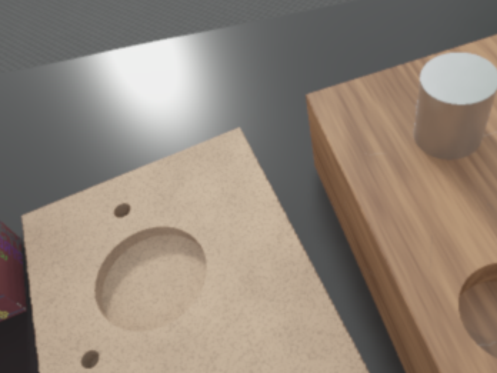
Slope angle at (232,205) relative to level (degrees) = 0
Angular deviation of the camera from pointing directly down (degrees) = 39
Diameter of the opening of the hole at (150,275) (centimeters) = 5
